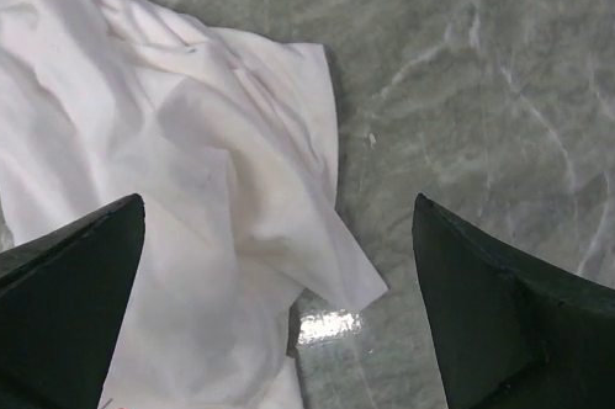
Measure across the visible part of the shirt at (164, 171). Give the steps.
Actual span: about 25.2 cm
Endpoints: (13, 239), (333, 96)
Apparent span = sqrt((333 - 13)^2 + (239 - 96)^2) = 350 px
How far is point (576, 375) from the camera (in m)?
0.062
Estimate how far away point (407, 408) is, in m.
0.310
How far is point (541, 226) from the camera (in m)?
0.289
